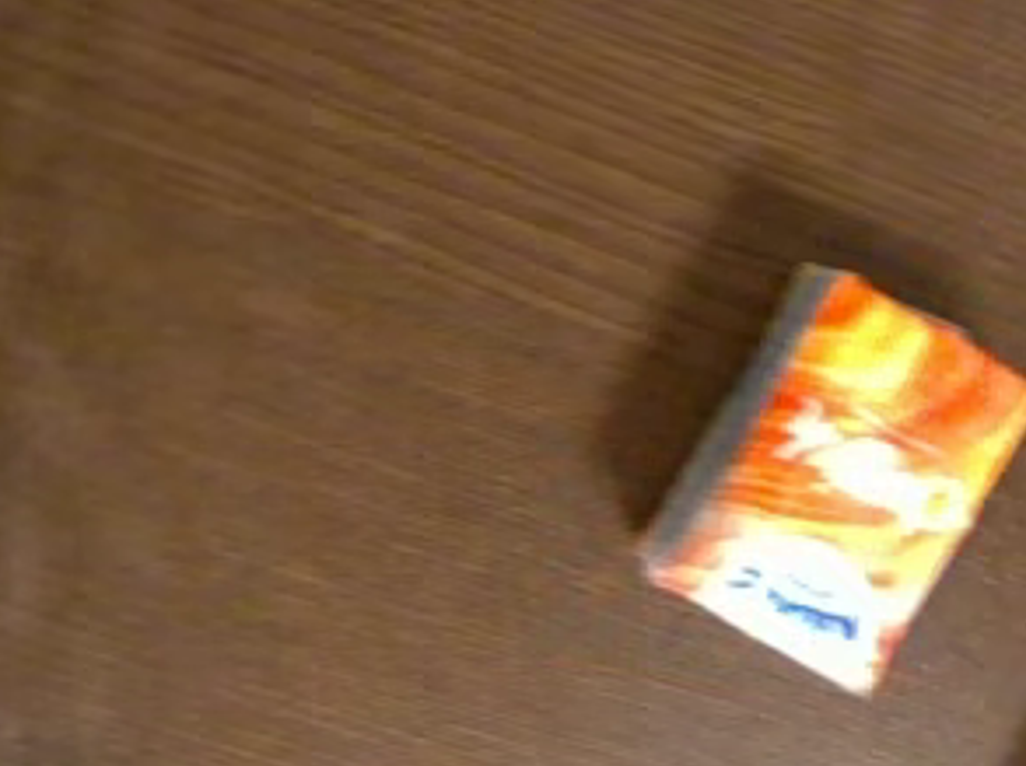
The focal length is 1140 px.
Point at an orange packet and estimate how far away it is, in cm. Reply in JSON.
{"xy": [859, 442], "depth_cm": 22.6}
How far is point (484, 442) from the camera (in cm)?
25.7
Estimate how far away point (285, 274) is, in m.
0.25
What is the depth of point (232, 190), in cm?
25.3
